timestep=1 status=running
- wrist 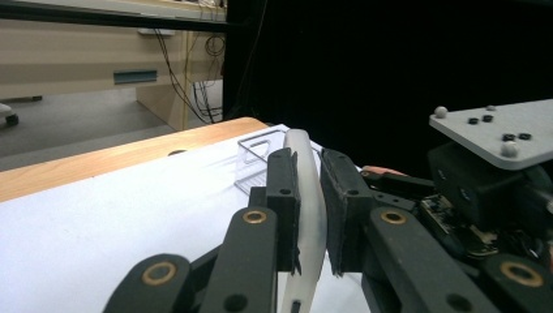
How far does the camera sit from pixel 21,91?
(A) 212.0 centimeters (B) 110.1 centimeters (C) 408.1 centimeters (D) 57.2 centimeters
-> B
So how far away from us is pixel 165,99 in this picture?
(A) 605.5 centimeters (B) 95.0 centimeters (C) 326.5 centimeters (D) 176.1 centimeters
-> D
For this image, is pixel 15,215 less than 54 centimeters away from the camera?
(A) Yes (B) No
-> A
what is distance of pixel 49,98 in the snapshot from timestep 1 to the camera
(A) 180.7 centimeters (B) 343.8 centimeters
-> A
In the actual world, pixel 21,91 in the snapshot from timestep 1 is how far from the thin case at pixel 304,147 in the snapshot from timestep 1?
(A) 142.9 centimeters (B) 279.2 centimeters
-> A
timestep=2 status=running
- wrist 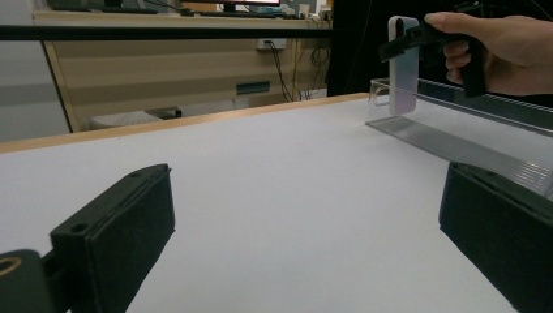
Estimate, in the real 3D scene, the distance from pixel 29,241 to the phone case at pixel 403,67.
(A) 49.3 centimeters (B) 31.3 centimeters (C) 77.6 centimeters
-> A
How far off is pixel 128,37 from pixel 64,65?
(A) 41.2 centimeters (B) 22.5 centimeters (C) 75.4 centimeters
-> A
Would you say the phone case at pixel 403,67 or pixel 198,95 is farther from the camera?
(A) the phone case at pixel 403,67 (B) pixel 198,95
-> B
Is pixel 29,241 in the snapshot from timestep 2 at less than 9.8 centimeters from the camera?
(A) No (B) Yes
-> A
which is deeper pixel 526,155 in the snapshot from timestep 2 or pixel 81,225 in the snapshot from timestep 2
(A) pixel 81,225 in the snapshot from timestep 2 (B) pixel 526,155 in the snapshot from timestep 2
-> B
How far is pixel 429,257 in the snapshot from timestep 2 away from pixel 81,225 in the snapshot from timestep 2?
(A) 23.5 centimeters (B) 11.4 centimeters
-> A
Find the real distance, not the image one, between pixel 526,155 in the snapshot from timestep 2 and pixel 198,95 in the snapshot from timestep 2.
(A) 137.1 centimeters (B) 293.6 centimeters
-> A
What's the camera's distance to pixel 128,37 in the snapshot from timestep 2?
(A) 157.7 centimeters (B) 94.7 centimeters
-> B
